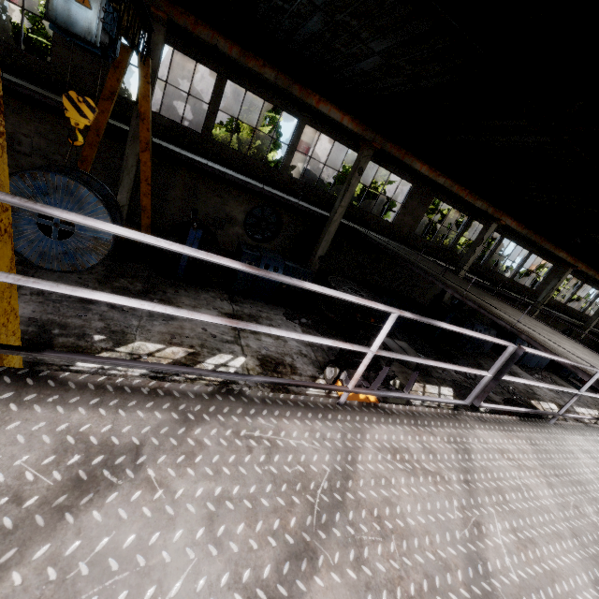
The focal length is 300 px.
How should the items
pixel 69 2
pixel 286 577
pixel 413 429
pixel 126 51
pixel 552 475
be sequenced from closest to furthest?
pixel 286 577, pixel 413 429, pixel 552 475, pixel 69 2, pixel 126 51

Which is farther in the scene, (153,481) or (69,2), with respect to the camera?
(69,2)

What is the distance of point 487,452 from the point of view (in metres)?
2.00

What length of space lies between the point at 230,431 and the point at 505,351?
1.89m

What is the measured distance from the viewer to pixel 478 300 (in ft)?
31.6

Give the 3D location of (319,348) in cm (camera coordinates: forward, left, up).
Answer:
(1118, -75, -183)

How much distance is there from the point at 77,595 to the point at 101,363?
2.29ft

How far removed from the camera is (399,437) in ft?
5.73

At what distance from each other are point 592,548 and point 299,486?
5.62 feet

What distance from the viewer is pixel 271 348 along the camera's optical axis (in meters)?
9.81

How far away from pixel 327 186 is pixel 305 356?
61.0ft

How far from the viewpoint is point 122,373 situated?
645 centimetres

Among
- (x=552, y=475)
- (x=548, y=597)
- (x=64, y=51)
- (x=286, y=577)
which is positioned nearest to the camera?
(x=286, y=577)

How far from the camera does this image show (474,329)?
18500mm

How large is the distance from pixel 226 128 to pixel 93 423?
24.1m

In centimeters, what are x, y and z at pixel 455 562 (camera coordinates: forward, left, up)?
(120, -62, -105)

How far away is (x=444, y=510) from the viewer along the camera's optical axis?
1.40 metres

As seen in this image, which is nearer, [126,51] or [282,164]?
[126,51]

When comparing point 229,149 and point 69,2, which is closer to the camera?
point 69,2

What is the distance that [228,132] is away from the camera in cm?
2112

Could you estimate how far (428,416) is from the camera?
81.9 inches

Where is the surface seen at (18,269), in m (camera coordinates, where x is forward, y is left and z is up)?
(8.05, 7.56, 0.82)

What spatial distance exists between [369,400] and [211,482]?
23.5ft
